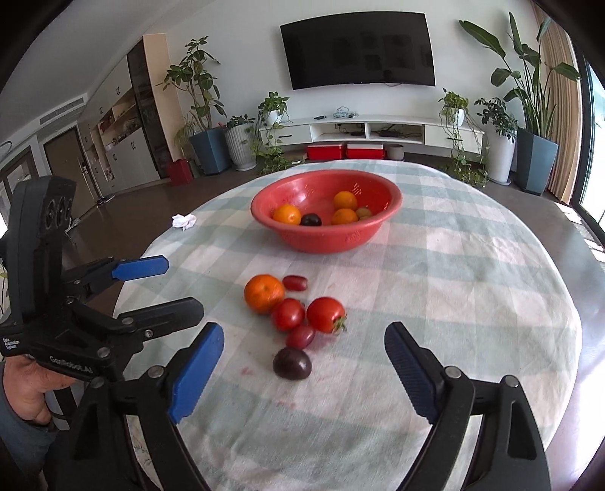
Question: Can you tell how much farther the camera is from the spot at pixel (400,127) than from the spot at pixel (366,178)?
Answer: The spot at pixel (400,127) is 1.40 m farther back.

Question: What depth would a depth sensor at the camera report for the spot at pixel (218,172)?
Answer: I'd estimate 2.41 m.

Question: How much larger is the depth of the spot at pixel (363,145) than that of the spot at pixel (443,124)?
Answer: 0.52 m, approximately.

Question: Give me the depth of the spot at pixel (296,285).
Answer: It's about 0.24 m away.

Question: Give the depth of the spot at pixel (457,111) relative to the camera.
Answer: 1.21 m or so.

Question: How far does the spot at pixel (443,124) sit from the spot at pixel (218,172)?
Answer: Best guess: 2.35 m.

